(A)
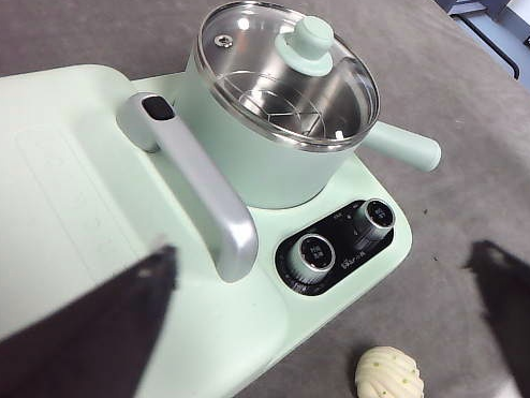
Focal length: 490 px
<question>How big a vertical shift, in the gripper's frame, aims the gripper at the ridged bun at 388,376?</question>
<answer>Down by 235 millimeters</answer>
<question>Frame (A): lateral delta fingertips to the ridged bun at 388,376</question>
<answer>Right by 47 millimeters</answer>
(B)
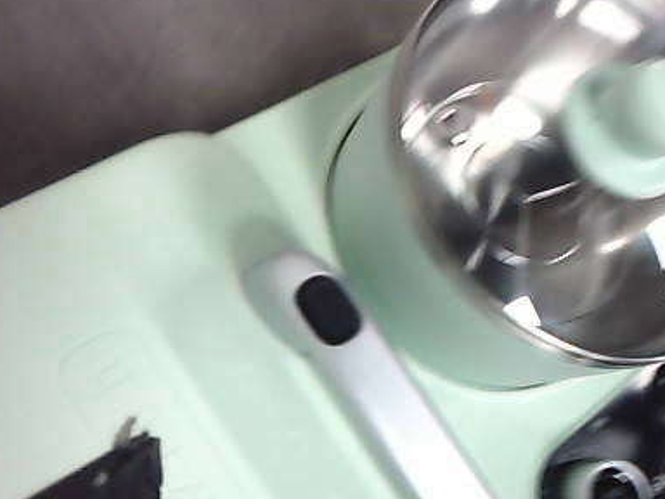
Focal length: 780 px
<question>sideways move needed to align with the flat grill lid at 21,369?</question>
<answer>Left by 130 millimeters</answer>
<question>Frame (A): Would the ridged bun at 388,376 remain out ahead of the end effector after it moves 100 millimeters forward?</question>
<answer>Yes</answer>
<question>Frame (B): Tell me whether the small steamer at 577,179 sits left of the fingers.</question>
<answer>No</answer>
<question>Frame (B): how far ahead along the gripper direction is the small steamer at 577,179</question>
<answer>160 millimeters</answer>
